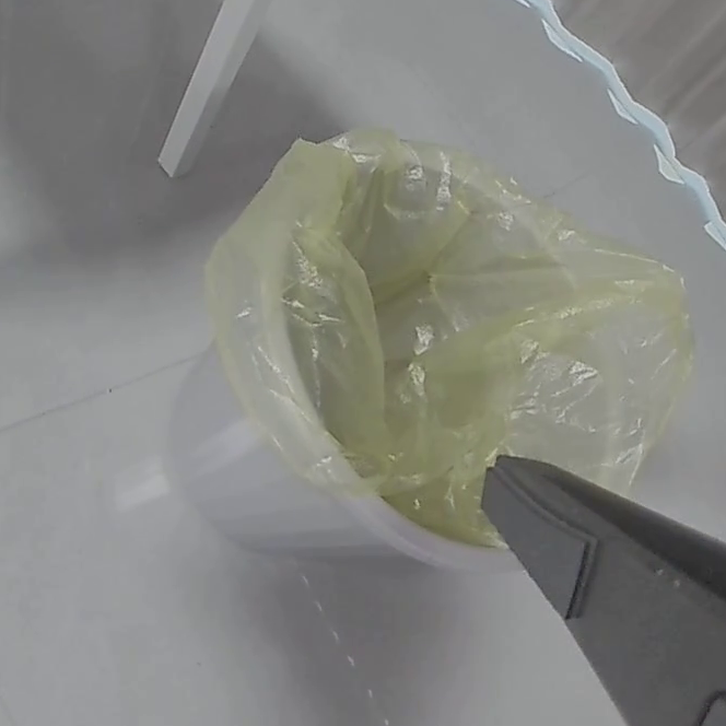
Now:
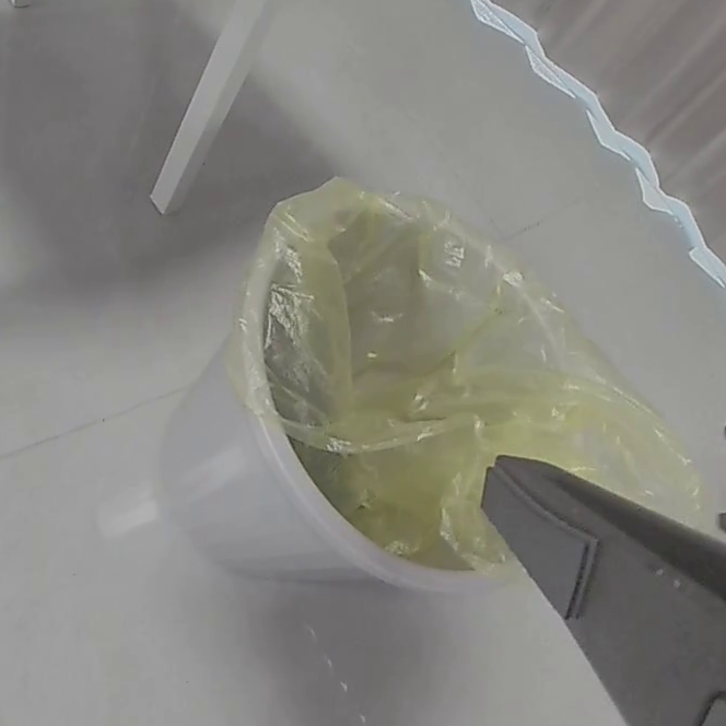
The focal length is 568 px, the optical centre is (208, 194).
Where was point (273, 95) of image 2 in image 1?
[285, 59]
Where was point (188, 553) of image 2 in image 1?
[199, 529]
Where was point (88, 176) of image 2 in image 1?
[93, 139]
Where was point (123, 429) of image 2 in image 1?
[131, 399]
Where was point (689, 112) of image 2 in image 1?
[706, 83]
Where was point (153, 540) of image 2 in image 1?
[163, 515]
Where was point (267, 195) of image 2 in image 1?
[278, 153]
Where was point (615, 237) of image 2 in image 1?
[631, 209]
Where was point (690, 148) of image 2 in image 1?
[707, 119]
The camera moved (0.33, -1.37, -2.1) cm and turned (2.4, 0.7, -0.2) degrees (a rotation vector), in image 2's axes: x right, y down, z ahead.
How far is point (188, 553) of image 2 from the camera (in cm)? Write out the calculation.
Same point in image 1: (199, 529)
Lens distortion: too large to triangulate
Depth by eye ≈ 39.5 cm
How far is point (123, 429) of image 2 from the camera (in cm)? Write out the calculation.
Same point in image 1: (131, 399)
Lens distortion: too large to triangulate
Depth by eye ≈ 44.1 cm
